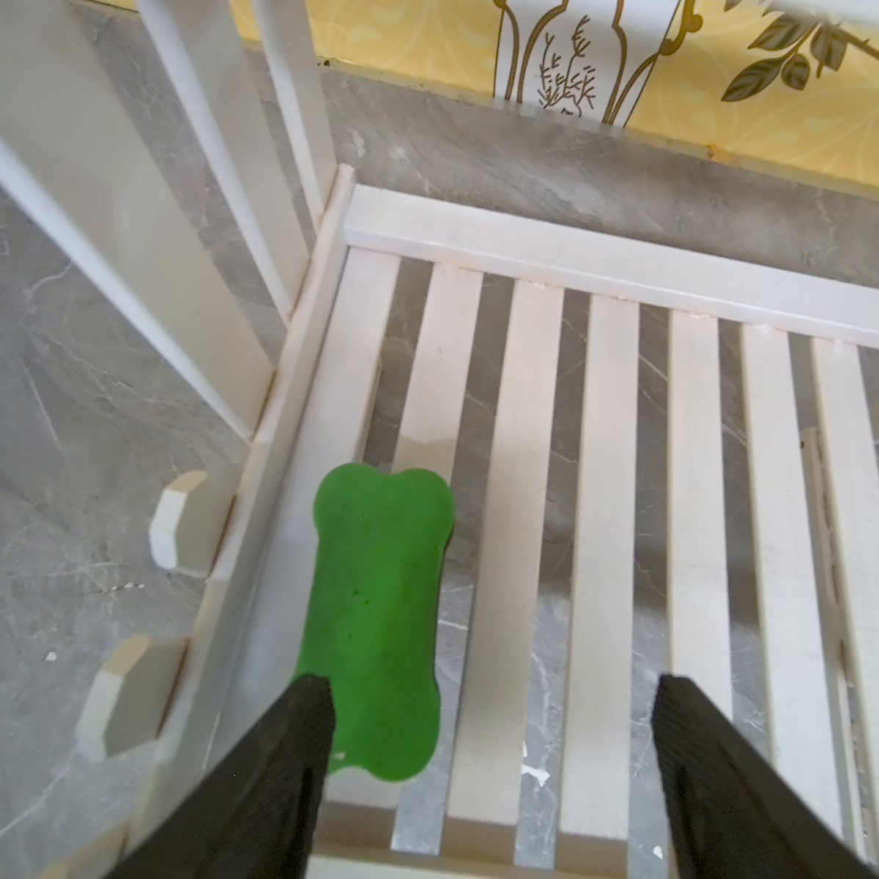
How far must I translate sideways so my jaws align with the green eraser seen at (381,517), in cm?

Left 2.9 centimetres.

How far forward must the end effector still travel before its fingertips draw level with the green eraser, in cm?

5.1 centimetres.

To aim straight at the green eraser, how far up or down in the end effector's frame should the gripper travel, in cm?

Up 0.4 centimetres.

